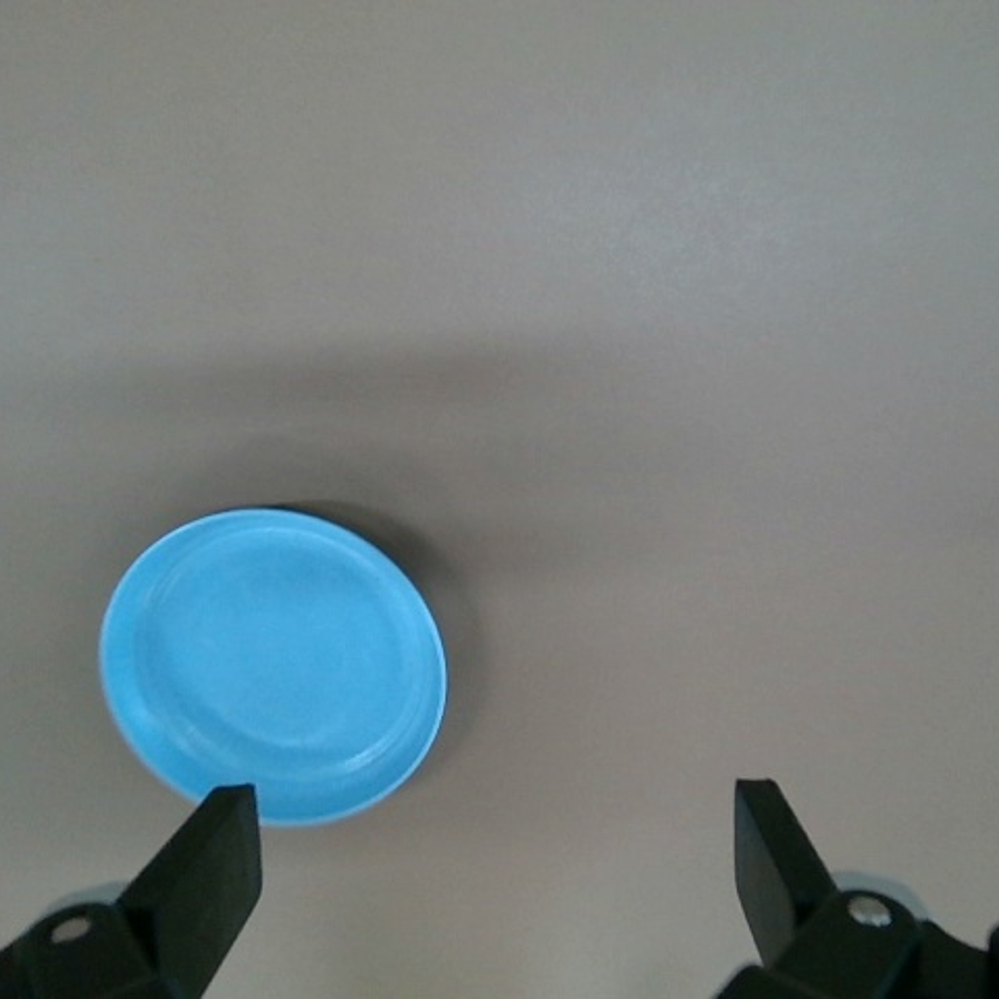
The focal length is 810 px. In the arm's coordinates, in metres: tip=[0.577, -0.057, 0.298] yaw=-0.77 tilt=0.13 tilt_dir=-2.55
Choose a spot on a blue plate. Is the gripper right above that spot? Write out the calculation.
Blue plate: at (275, 654)
Where the gripper would land: (539, 480)
Gap right in the image ~ -0.159 m
Gap up in the image ~ -0.104 m
Image right, in the arm's axes = (cos(yaw), sin(yaw)) = (cos(-0.77), sin(-0.77)) = (0.718, -0.696)
Image up, in the arm's axes = (-sin(yaw), cos(yaw)) = (0.696, 0.718)
Move = gap right * image right + gap up * image up = -0.159 * (0.718, -0.696) + (-0.104) * (0.696, 0.718) = (-0.187, 0.036) m
New position = tip + move = (0.577, -0.057) + (-0.187, 0.036) = (0.390, -0.021) m
Length of the move = sqrt((-0.187)**2 + 0.036**2) = 0.190 m
Lined up (within 0.02 m)? 0.190 >= 0.02, so no
